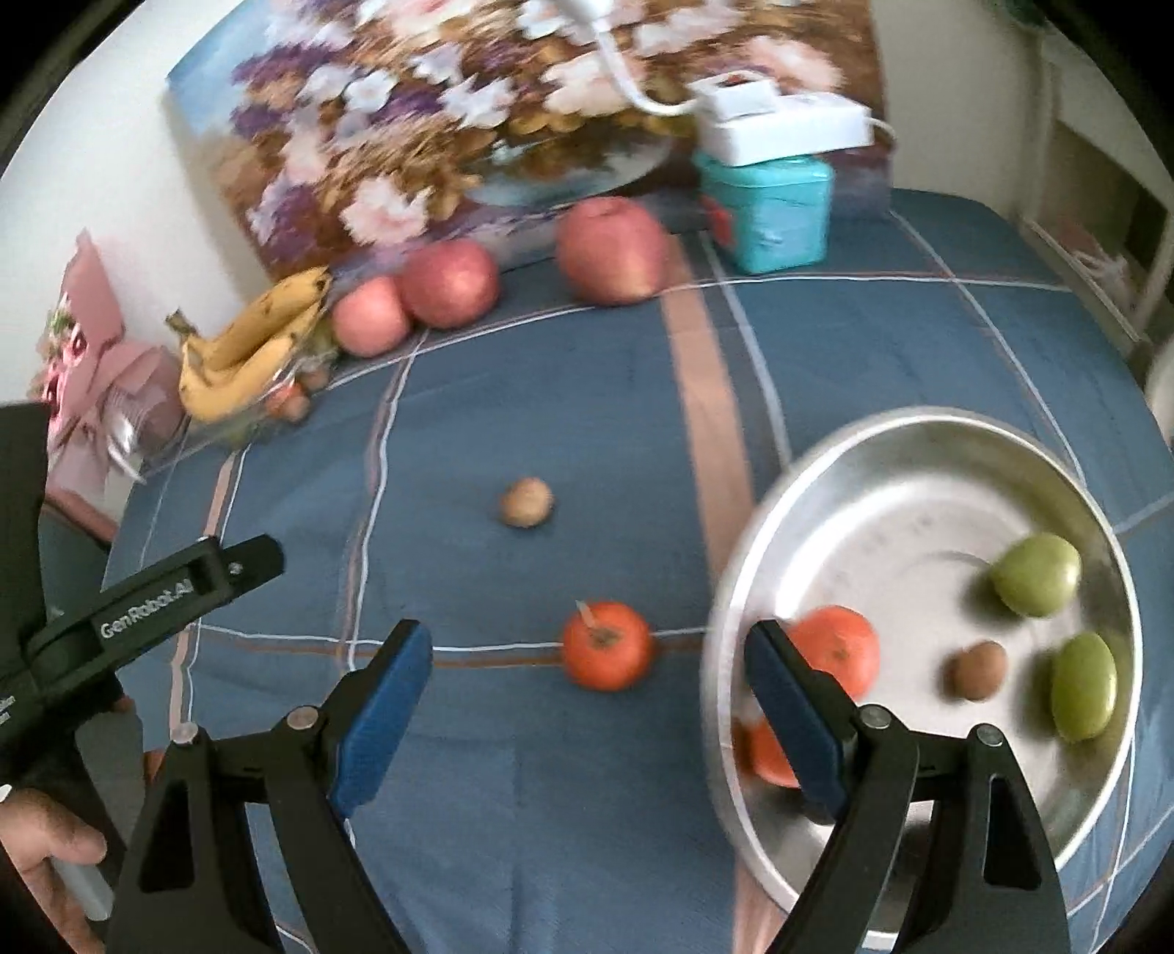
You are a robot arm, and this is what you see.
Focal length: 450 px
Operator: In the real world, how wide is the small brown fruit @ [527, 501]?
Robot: 1.0 inches
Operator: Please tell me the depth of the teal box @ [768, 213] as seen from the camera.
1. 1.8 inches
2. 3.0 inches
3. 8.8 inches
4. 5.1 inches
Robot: 3
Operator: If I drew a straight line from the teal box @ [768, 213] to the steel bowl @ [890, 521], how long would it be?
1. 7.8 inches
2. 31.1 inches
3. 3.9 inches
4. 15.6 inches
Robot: 1
